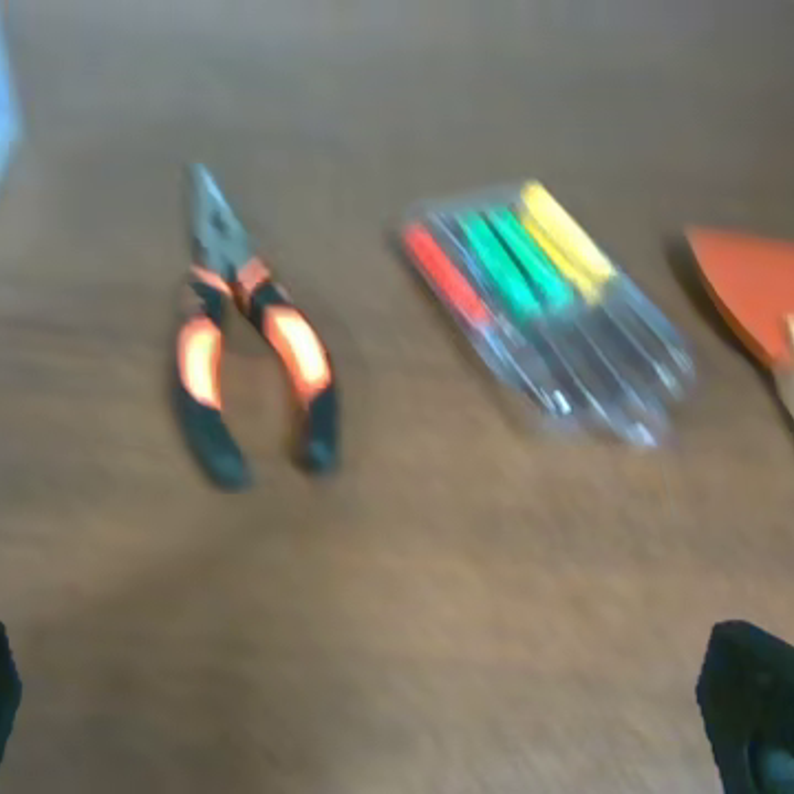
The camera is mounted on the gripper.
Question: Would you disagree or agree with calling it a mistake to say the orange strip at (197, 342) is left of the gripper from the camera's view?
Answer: disagree

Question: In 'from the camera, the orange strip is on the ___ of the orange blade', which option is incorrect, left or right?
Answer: right

